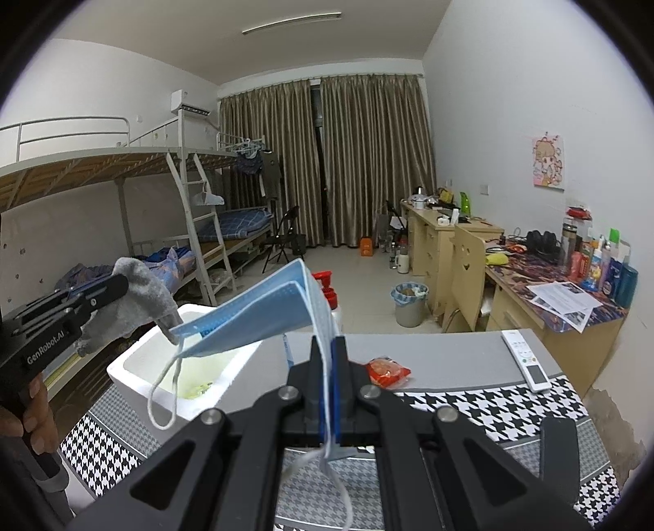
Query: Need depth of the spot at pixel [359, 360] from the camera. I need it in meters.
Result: 0.454
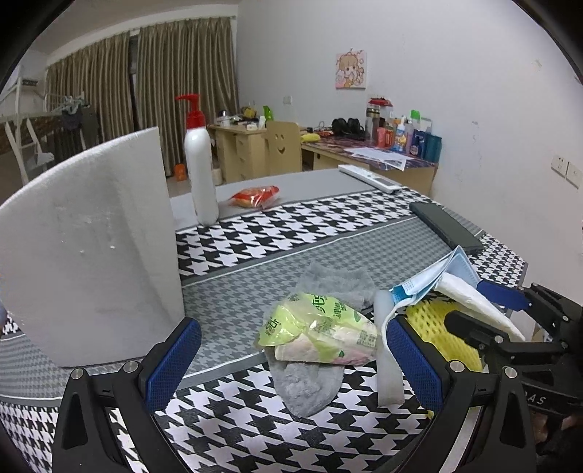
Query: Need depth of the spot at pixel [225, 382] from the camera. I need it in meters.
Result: 0.142
